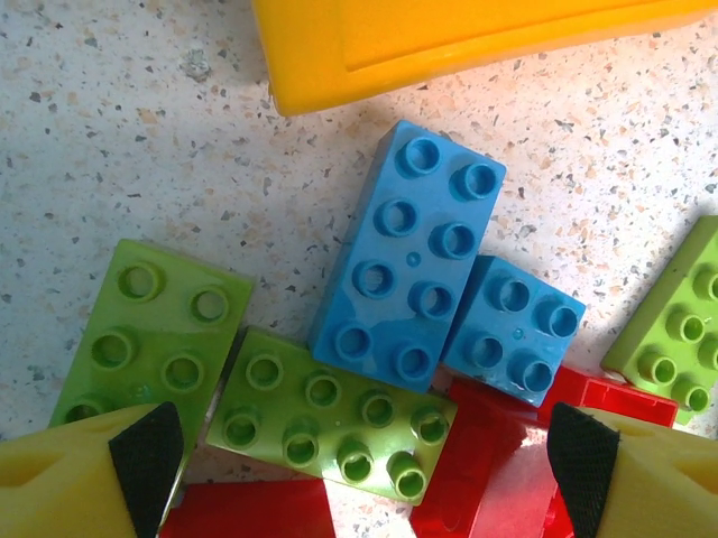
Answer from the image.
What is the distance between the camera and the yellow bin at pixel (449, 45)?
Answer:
about 3.8in
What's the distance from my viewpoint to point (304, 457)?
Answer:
about 4.5in
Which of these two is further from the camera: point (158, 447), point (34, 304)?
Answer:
point (34, 304)
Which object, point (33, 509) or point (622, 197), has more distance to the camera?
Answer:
point (622, 197)
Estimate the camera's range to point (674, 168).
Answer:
about 5.7in
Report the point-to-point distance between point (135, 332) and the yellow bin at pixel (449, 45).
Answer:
about 3.8in
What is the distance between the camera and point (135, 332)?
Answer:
about 3.9in
